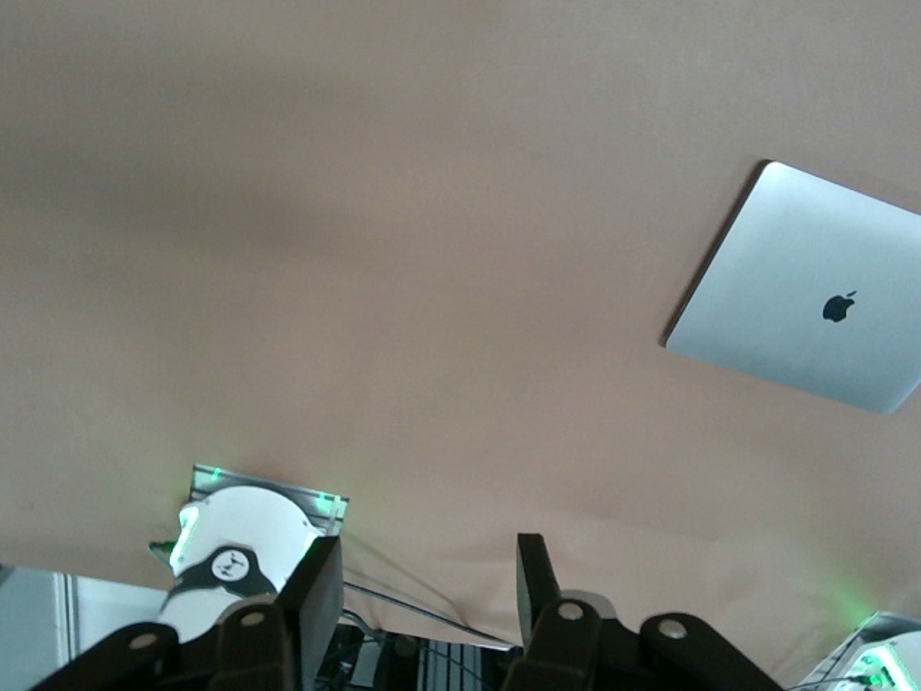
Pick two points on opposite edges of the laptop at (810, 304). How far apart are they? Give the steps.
True span ≈ 21.4 cm
Endpoints: (785, 383), (849, 190)
Apparent span = √((849 − 785)² + (383 − 190)²) = 203 px
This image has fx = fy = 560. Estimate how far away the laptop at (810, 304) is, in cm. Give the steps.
Depth = focal length × true span / apparent span = 560 × 21.4 / 203 = 59.0 cm
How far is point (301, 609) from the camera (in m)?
0.122
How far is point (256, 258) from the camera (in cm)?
55.4
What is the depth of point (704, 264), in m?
0.564
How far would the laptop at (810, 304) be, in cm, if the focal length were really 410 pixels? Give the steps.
Depth = focal length × true span / apparent span = 410 × 21.4 / 203 = 43.2 cm
